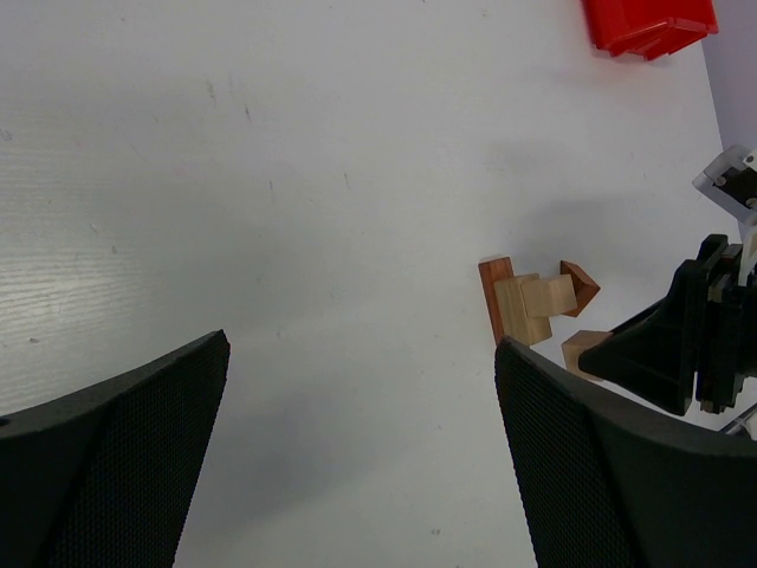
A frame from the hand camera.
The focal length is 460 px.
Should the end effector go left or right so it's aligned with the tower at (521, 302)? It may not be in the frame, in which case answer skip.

Right.

